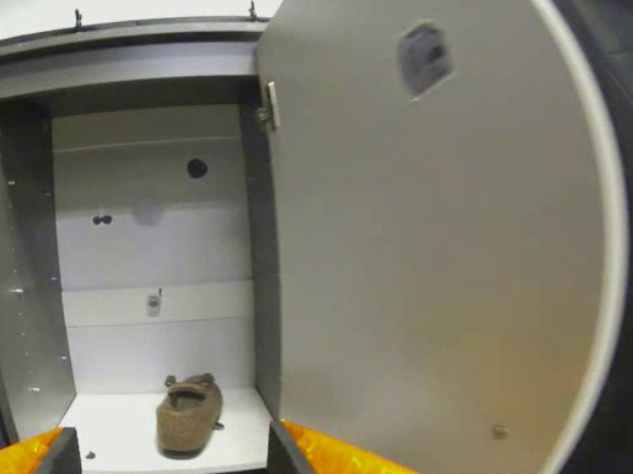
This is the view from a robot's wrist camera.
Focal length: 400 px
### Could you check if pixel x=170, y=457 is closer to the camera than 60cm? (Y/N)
Y

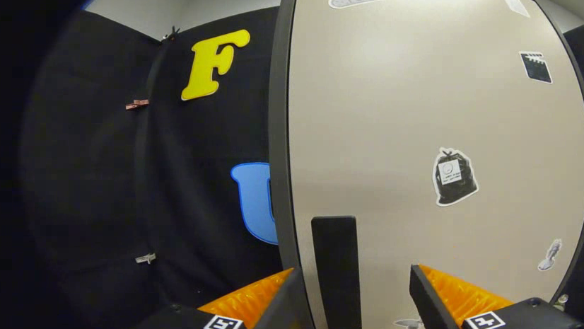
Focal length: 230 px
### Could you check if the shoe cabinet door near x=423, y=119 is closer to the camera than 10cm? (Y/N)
N

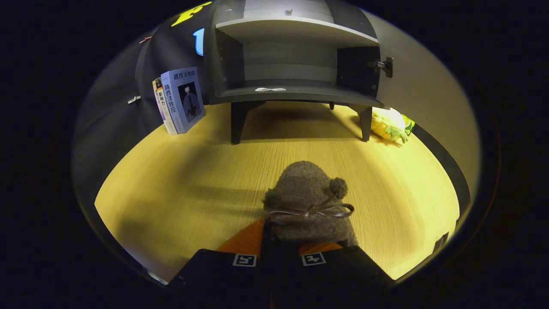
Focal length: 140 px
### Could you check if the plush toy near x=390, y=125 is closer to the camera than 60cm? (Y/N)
Y

